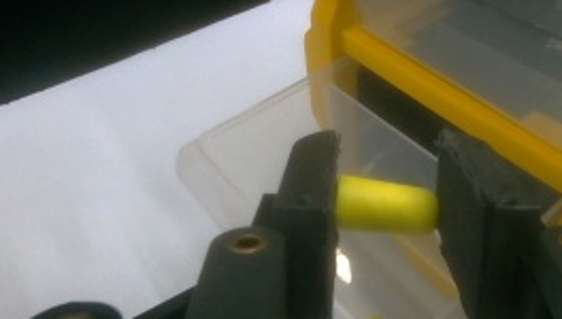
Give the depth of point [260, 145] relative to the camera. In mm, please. 215 millimetres
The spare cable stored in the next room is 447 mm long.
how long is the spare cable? The spare cable is 447 mm long.
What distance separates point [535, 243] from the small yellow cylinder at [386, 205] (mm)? 26 millimetres
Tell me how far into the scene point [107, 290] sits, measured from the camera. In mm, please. 275 millimetres
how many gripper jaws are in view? Two.
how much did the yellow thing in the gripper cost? Can't tell from the photo.
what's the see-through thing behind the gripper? It looks like a clear plastic container.
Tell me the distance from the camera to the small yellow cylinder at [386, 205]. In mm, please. 83 millimetres
